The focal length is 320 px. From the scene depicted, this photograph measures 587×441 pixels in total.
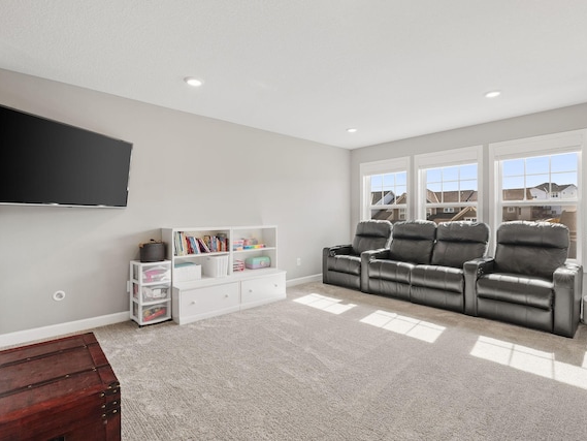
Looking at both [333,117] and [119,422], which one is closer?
[119,422]

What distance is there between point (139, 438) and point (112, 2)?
254cm

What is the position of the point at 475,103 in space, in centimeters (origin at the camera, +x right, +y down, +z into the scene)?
(212, -136, 371)

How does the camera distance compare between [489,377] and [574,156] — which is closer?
[489,377]

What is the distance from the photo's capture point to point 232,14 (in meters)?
2.09

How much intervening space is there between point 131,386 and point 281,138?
12.7 ft

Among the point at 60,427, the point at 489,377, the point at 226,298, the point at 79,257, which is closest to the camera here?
the point at 60,427

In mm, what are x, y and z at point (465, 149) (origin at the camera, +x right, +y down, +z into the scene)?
(2527, -1042, 4668)

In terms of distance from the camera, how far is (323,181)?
18.9 feet

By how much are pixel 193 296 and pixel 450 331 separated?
8.87 ft

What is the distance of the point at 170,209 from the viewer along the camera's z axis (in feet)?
12.6

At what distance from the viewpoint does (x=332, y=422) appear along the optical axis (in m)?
1.80

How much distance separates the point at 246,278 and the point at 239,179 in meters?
1.42

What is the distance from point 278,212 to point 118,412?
3.81 metres

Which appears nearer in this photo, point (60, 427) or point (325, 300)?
point (60, 427)

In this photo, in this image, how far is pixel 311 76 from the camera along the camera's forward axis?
3.01 meters

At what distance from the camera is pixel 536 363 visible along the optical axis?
250 centimetres

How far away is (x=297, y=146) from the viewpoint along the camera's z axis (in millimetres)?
5313

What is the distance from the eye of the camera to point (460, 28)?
225 cm

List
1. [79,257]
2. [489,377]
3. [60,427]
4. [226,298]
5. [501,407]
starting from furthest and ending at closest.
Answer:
[226,298] > [79,257] > [489,377] > [501,407] > [60,427]

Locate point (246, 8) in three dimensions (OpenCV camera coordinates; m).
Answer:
(-0.30, -1.34, 2.03)

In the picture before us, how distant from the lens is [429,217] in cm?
524

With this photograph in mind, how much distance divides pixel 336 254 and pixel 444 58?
3.24m
